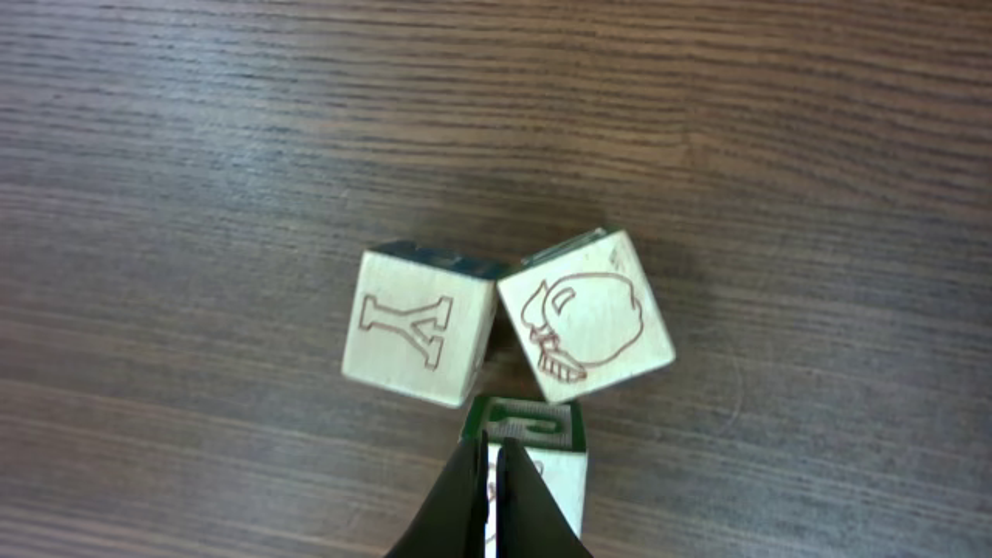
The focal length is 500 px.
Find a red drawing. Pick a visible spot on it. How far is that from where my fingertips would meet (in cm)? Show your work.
Where the fingertips would meet: at (489, 462), depth ≈ 9.5 cm
Red drawing: at (580, 315), depth ≈ 10.6 cm
Ahead = object depth − fingertip depth = 10.6 − 9.5 = 1.1 cm
Right of the fingertips ≈ 1.9 cm
Down from the fingertips ≈ -2.7 cm
Total distance = √(ahead² + right² + down²) = √(1.1² + 1.9² + (-2.7)²) = 3.5 cm
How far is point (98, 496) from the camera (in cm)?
16.7
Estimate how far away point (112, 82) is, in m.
0.14
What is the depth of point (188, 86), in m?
0.14
